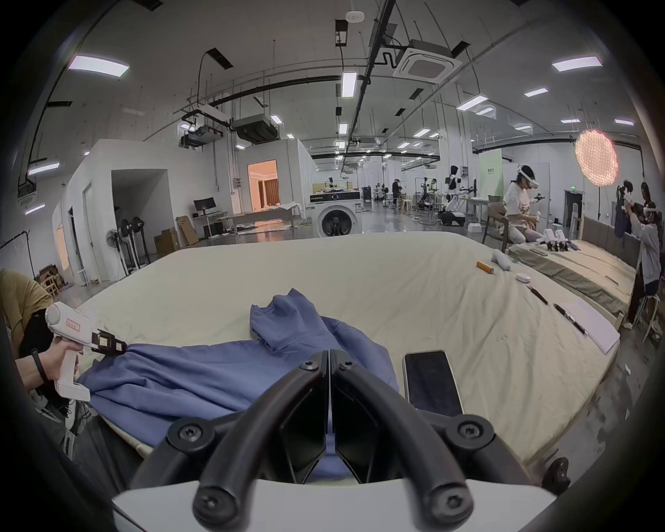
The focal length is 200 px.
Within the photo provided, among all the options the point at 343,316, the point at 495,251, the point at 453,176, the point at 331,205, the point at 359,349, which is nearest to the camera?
the point at 359,349

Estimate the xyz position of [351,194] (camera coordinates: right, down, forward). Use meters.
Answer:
(0.206, -0.819, 2.125)

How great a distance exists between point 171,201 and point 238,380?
6.128 meters

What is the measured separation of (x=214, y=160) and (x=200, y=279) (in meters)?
7.143

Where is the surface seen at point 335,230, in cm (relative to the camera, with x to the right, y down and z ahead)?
(2.7, -43.5, 232.7)

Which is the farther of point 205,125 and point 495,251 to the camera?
point 205,125

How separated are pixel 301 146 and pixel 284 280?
769.8 centimetres

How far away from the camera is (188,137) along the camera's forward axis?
4.175 meters

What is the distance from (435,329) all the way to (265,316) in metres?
0.340

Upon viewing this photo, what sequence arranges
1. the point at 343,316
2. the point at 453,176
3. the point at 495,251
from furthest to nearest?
the point at 453,176, the point at 495,251, the point at 343,316

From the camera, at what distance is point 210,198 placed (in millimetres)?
5355

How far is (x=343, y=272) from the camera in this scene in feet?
2.050

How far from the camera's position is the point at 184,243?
182.76 inches

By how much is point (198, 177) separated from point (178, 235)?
214.2 cm

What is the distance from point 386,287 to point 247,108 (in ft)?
29.797

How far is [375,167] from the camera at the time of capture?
780.6 cm

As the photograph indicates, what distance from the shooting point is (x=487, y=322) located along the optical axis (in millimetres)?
312

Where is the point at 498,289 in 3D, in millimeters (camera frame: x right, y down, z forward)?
(457, 64, 415)

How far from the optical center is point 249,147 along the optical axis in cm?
600.7

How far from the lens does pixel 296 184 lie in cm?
662.7

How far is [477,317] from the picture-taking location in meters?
0.335

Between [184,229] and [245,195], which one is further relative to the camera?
[245,195]

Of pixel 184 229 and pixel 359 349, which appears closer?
pixel 359 349
